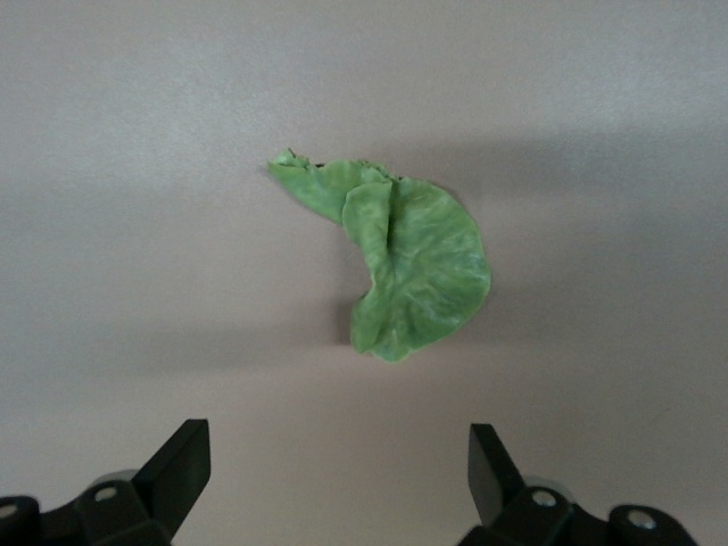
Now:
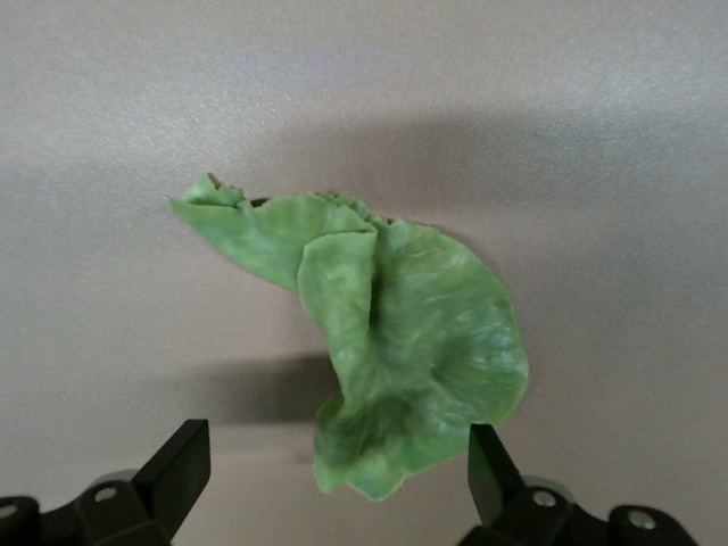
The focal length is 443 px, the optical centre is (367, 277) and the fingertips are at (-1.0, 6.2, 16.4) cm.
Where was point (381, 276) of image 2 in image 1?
[394, 213]
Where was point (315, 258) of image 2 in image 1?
[354, 199]
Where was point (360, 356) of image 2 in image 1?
[381, 258]
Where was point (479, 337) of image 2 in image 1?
[457, 254]
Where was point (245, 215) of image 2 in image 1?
[310, 173]
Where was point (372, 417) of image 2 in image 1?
[388, 305]
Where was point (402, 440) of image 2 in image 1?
[407, 325]
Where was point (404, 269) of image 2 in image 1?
[409, 206]
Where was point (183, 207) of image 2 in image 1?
[274, 168]
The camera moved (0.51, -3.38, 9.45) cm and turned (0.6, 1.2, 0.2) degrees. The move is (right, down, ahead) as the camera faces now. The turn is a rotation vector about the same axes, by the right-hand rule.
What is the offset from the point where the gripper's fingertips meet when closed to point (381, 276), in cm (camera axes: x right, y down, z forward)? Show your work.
Same point in image 1: (394, 213)
Lens distortion: small
With the camera's turn undone = (394, 213) rotated by (-0.6, -1.2, -0.2) degrees = (384, 218)
Parallax in y = 218 - 276 = -58 px
Pixels from centre = 218 - 277 = -59 px
Depth = (focal length × move down - pixels from centre × move ahead) / parallax = (443 × (-3.38) - (-59) × 9.45) / (-58) = (-1497.34 - (-557.55)) / (-58) = -939.79 / (-58) = 16.2 cm
Right of the camera = (x - centre x) × depth / focal length = (381 - 367) × 16.2 / 443 = 0.5 cm
Down from the camera = (y - centre y) × depth / focal length = (276 - 277) × 16.2 / 443 = 0.0 cm
From the fingertips = (right, down, depth) - fingertips = (0.5, 0.0, 16.2) - (-1.0, 6.2, 16.4) = (1.5, -6.2, -0.2) cm
If I closed now, would that point be between the fingertips? no
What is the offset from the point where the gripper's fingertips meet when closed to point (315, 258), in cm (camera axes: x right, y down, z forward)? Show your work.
Same point in image 1: (354, 199)
Lens distortion: small
With the camera's turn undone = (354, 199) rotated by (-0.6, -1.2, -0.2) degrees = (344, 204)
Parallax in y = 204 - 258 = -54 px
Pixels from centre = 204 - 277 = -73 px
Depth = (focal length × move down - pixels from centre × move ahead) / parallax = (443 × (-3.38) - (-73) × 9.45) / (-54) = (-1497.34 - (-689.85)) / (-54) = -807.49 / (-54) = 15.0 cm
Right of the camera = (x - centre x) × depth / focal length = (315 - 367) × 15.0 / 443 = -1.8 cm
Down from the camera = (y - centre y) × depth / focal length = (258 - 277) × 15.0 / 443 = -0.6 cm
From the fingertips = (right, down, depth) - fingertips = (-1.8, -0.6, 15.0) - (-1.0, 6.2, 16.4) = (-0.8, -6.8, -1.4) cm
If I closed now, would that point be between the fingertips? no
